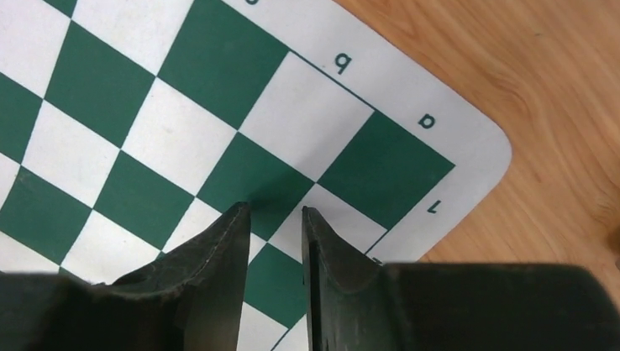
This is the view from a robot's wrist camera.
### Compute the depth of the spot at pixel <467, 175> in camera coordinates.
0.139 m

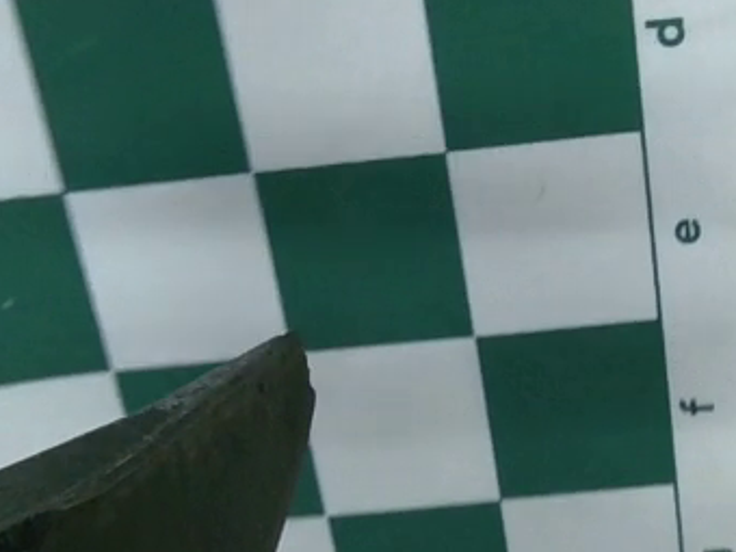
### Compute the depth of the spot at pixel <390, 211> in camera coordinates.
0.182 m

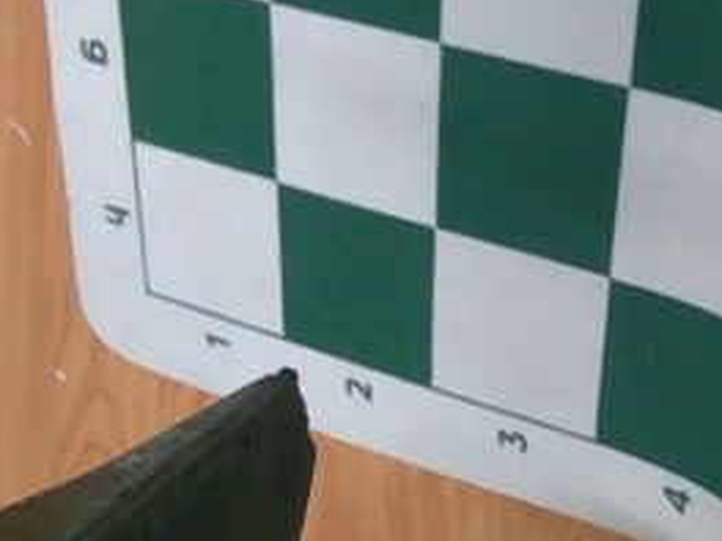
### Compute the depth of the spot at pixel <473, 179> in camera coordinates.
0.225 m

